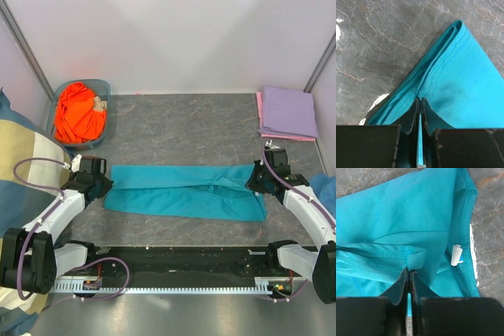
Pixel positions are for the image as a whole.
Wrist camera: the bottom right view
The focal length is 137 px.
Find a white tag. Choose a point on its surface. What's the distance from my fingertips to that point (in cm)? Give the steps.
Where the fingertips would meet: pixel (409, 271), depth ≈ 14.9 cm
White tag: pixel (456, 254), depth ≈ 18.8 cm
Forward = object depth − fingertip depth = 18.8 − 14.9 = 3.9 cm
Right of the fingertips ≈ 6.5 cm
Down from the fingertips ≈ -1.7 cm
Total distance = √(forward² + right² + down²) = √(3.9² + 6.5² + (-1.7)²) = 7.8 cm
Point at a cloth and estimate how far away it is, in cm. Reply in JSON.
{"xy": [387, 220], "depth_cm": 18.9}
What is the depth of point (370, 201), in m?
0.200
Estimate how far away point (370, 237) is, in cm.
20.8
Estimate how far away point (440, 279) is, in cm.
19.7
